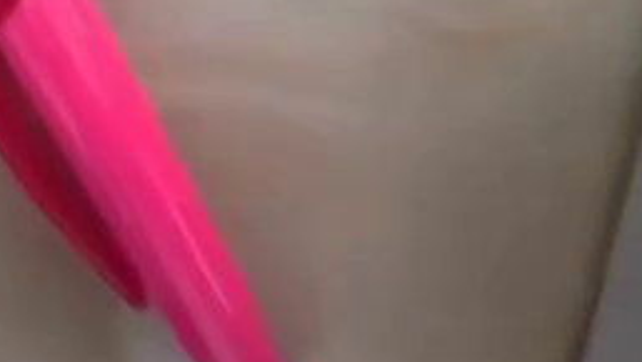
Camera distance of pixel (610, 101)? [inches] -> roughly 4.7 inches
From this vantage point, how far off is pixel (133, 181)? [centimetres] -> roughly 9.1 centimetres
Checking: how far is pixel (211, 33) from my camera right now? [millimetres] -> roughly 97 millimetres
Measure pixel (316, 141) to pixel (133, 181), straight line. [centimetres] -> roughly 2.6 centimetres
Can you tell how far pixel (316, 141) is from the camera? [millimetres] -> roughly 107 millimetres
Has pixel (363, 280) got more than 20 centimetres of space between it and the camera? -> no
